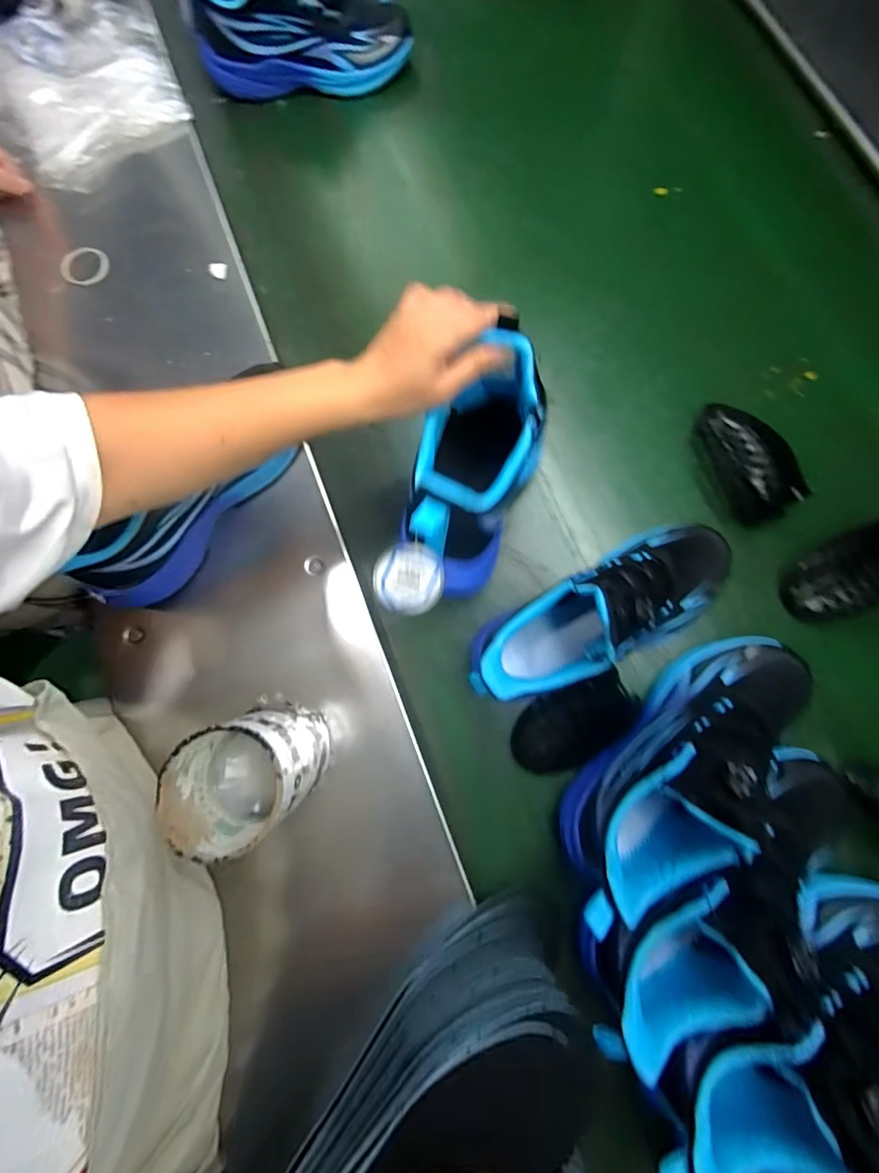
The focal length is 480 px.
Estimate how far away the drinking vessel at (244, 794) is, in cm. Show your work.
Edges: (172, 846), (320, 712)
Real span across the line of sight ~ 15.3 cm
Span in the image = sqrt((320 - 172)**2 + (846 - 712)**2) = 200 px
Distance from the camera = focal length * real span / span in the image = 480 * 15.3 / 200 = 36.7 cm
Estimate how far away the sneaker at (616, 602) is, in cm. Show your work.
Edges: (474, 690), (725, 541)
Real span across the line of sight ~ 25.3 cm
Span in the image = sqrt((725 - 474)**2 + (690 - 541)**2) = 292 px
Distance from the camera = focal length * real span / span in the image = 480 * 25.3 / 292 = 41.6 cm
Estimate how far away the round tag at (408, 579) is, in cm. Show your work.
Edges: (408, 541), (408, 616)
Real span across the line of sight ~ 5.4 cm
Span in the image = 616 - 541 = 75 px
Distance from the camera = focal length * real span / span in the image = 480 * 5.4 / 75 = 34.6 cm
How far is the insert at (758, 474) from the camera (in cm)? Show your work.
Edges: (710, 403), (770, 523)
Real span across the line of sight ~ 14.2 cm
Span in the image = sqrt((770 - 710)**2 + (523 - 403)**2) = 134 px
Distance from the camera = focal length * real span / span in the image = 480 * 14.2 / 134 = 50.9 cm
